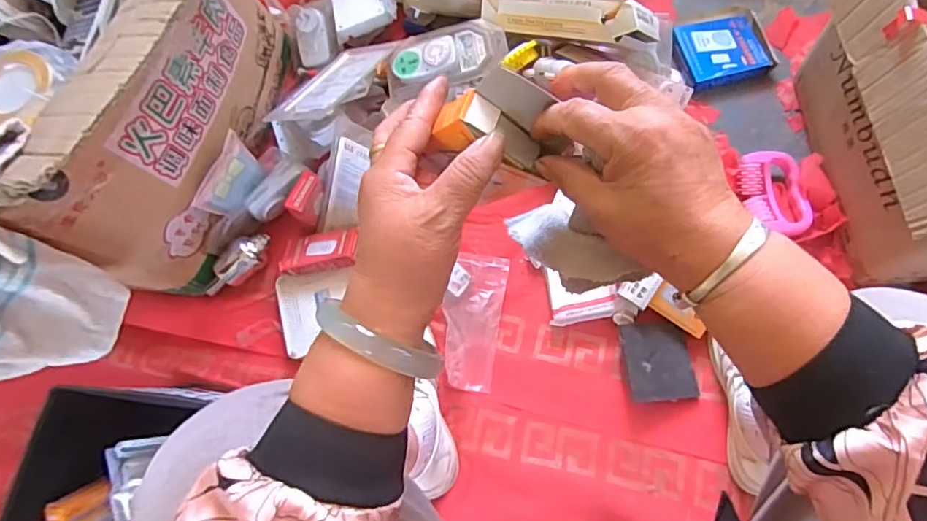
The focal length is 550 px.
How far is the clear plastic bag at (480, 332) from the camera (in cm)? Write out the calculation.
Endpoints: (481, 256), (458, 390)
Physical size ≈ 18.8 cm
Size in the image = sqrt((481 - 458)^2 + (390 - 256)^2) = 136 px
Distance from the camera = focal length * physical size / size in the image = 550 * 18.8 / 136 = 76.0 cm
